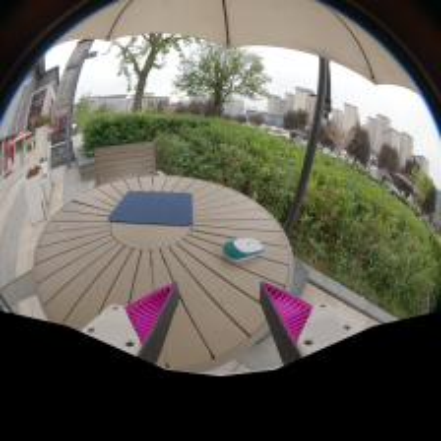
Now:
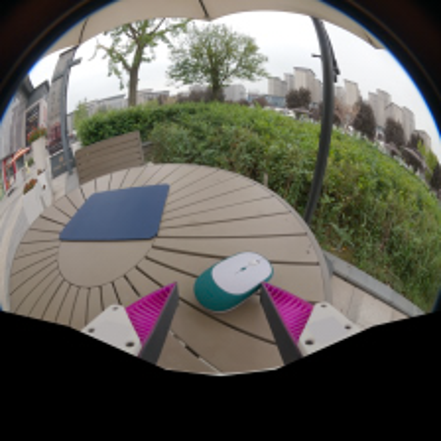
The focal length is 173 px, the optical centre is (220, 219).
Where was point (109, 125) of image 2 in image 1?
[114, 126]
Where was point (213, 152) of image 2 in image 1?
[210, 168]
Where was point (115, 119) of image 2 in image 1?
[120, 121]
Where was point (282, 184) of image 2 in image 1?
[269, 202]
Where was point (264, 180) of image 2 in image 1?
[254, 197]
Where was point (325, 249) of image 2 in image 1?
[303, 260]
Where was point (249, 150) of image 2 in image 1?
[242, 169]
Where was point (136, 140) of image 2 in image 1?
[150, 150]
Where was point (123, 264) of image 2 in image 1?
[174, 238]
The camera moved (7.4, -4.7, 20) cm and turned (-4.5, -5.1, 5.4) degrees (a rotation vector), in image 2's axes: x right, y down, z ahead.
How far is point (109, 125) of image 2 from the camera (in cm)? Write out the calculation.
Match in image 1: (114, 126)
Lens distortion: too large to triangulate
Depth by eye ≈ 235.1 cm
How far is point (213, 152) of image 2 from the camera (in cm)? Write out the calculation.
Match in image 1: (210, 168)
Lens distortion: small
With the camera's turn undone = (210, 168) rotated by (4.5, 5.1, -5.4) degrees = (220, 153)
Disparity in x = 220 - 213 = 7 px, too small to triangulate
Depth by eye ≈ 201.6 cm
